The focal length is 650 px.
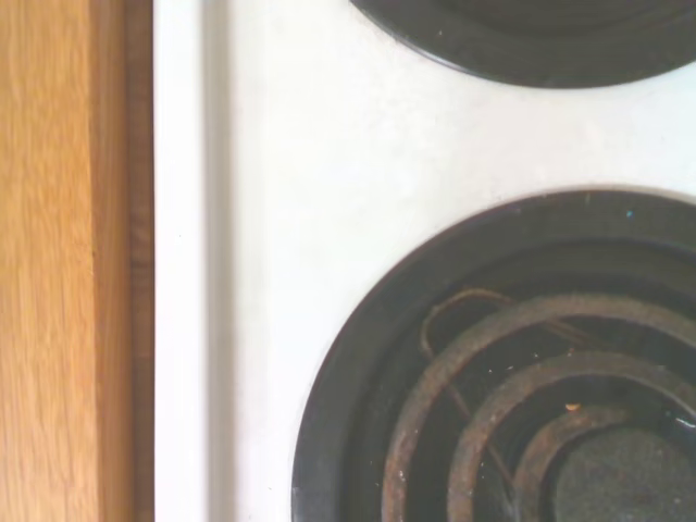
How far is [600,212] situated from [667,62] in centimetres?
5.5

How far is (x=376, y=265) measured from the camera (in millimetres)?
217

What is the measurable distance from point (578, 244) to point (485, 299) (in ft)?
0.115

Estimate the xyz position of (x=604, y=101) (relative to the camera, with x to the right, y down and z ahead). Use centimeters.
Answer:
(8.2, -5.4, 21.9)

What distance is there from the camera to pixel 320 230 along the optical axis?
21.7 centimetres

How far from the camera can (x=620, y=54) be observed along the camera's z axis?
217 mm

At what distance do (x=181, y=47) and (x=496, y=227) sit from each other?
120mm

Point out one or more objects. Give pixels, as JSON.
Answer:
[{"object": "rusty coil", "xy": [509, 396]}]

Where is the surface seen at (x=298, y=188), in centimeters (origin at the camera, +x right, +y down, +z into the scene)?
(-2.0, -2.5, 21.8)

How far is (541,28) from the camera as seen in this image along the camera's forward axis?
0.218 m

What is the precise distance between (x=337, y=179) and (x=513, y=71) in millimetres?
68

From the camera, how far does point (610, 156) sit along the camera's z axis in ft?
0.714

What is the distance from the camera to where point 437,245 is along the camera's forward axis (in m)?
0.215

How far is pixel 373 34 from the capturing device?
22.0cm

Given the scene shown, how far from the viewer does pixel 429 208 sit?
21.7cm
